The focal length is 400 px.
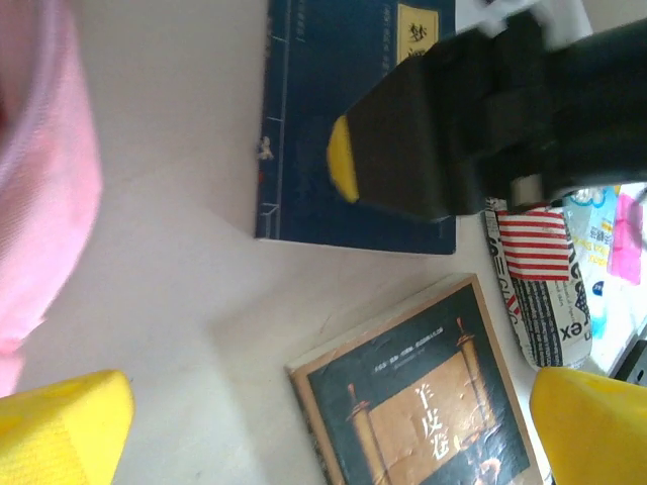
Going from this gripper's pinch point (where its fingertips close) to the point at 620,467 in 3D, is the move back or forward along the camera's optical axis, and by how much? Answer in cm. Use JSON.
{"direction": "back", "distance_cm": 2.6}

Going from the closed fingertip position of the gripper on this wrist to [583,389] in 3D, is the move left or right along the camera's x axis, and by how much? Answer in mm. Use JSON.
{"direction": "right", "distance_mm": 49}

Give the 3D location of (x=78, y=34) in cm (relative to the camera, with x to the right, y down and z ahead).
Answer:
(-11.4, -9.5, 18.3)

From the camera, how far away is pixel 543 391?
89 millimetres

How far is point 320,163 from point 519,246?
0.545 ft

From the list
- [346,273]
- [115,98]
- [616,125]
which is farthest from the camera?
[346,273]

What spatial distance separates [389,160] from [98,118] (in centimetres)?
13.7

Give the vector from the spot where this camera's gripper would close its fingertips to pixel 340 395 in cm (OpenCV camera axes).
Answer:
(0.7, 5.1, 12.5)

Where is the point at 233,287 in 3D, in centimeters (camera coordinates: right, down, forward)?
(-4.8, 2.5, 20.9)

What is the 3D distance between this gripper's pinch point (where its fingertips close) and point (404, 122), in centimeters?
9.6

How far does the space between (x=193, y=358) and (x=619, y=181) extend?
0.195m

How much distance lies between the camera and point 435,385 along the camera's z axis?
0.250 metres

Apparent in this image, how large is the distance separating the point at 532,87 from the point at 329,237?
0.439ft

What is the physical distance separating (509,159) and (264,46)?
0.158 metres

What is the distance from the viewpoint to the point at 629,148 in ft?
0.417

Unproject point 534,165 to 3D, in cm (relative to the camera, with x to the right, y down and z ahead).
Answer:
(6.9, -2.5, 13.1)

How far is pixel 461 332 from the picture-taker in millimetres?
264

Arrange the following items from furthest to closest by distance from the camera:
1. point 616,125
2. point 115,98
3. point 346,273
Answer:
point 346,273 > point 115,98 > point 616,125

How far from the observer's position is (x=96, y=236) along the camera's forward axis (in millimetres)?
179

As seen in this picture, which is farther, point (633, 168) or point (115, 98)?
point (115, 98)

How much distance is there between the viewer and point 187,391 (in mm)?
193

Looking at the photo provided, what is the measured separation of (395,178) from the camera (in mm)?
150

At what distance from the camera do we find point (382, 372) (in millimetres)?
232

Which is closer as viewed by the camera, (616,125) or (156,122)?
(616,125)

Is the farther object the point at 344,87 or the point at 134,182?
the point at 344,87

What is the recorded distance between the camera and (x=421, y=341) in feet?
0.812

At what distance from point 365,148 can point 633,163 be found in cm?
9.1
